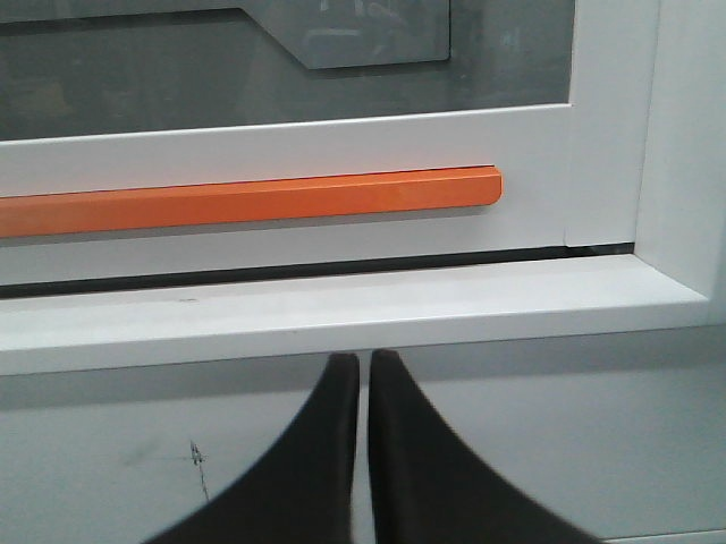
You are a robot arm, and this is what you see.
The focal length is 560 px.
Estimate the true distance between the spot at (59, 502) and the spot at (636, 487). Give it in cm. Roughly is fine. I get 41 centimetres.
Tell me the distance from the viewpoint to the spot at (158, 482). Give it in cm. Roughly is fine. Roughly 39 centimetres.
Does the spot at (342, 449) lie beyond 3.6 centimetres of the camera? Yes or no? yes
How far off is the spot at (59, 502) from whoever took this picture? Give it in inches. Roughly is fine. Roughly 16 inches.
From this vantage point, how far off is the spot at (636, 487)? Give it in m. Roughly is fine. Somewhere near 0.39 metres.
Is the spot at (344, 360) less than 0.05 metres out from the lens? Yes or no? no
